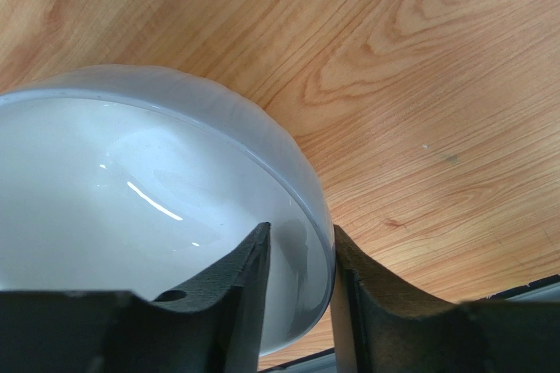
What's the approach-axis offset to the white bowl seen at (131, 166) from the fingertips? -> 20 mm
is the white bowl seen at (131, 166) on the gripper's right side
Return a boolean. -> false
